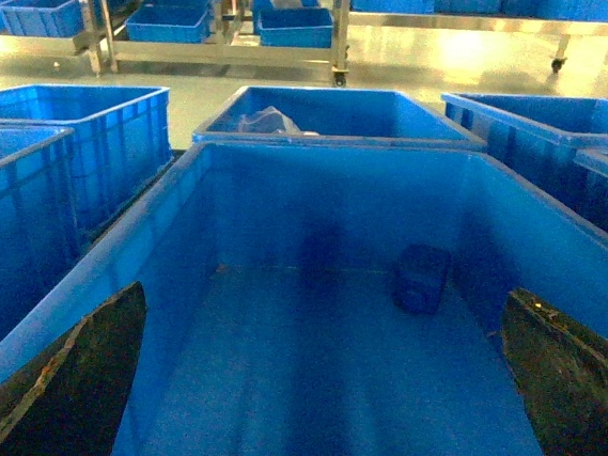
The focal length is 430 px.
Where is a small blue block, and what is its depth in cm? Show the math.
Location: (422, 264)
Edge pixels: (396, 273), (443, 284)
Span in the image = √((443 − 396)² + (284 − 273)²) = 48 px
Real span ≈ 4.8 cm
Distance from the camera = focal length × real span / span in the image = 430 × 4.8 / 48 = 43.0 cm
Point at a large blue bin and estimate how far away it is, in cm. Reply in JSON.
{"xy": [4, 218], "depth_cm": 40.4}
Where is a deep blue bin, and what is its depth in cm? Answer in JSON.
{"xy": [534, 135], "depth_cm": 55.6}
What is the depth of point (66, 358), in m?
0.073
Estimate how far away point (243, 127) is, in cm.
74.6
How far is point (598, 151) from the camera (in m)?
0.481
